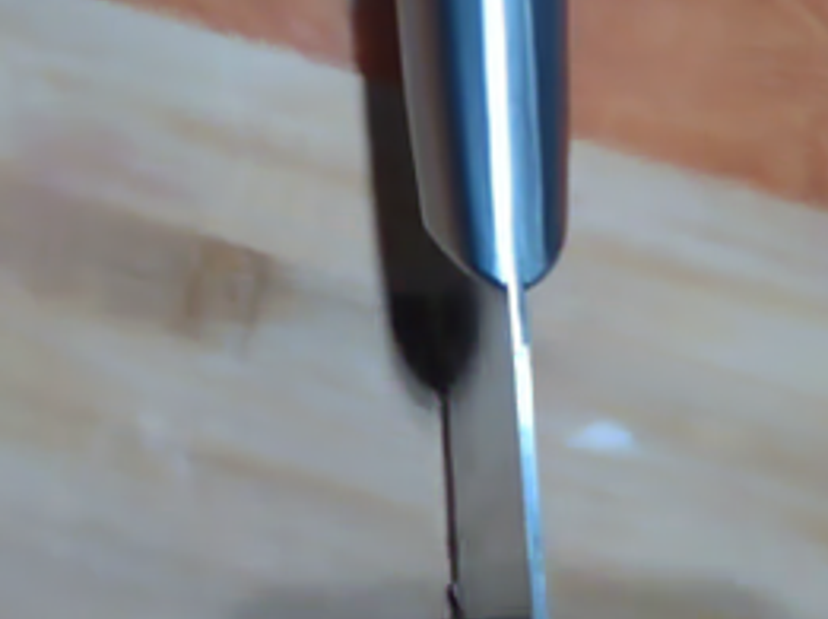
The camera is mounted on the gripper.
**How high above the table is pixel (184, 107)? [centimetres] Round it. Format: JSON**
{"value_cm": 2}

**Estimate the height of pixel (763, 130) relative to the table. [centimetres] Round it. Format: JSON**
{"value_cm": 0}

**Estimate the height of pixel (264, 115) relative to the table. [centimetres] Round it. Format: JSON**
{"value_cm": 2}

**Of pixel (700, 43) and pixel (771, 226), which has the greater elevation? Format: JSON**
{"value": "pixel (771, 226)"}

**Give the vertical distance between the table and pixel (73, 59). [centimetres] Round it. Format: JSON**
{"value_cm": 2}

